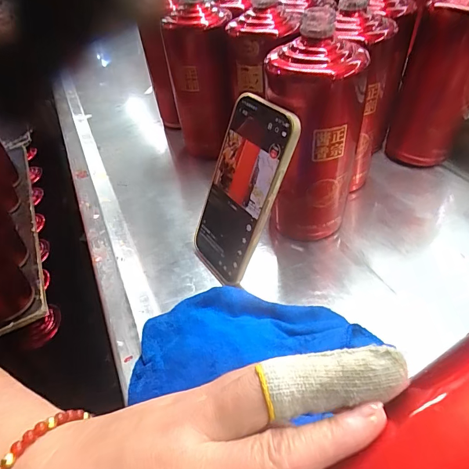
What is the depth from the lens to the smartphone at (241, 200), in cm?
33.6
